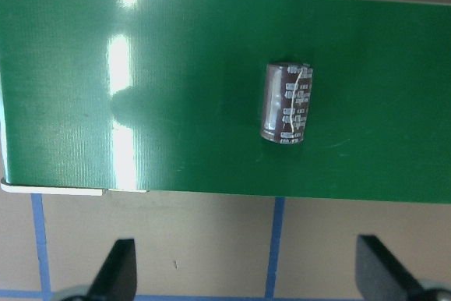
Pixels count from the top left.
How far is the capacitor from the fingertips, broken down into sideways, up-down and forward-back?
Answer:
My fingers reach the capacitor once I move 3.6 centimetres to the right, 6.9 centimetres up and 8.7 centimetres forward.
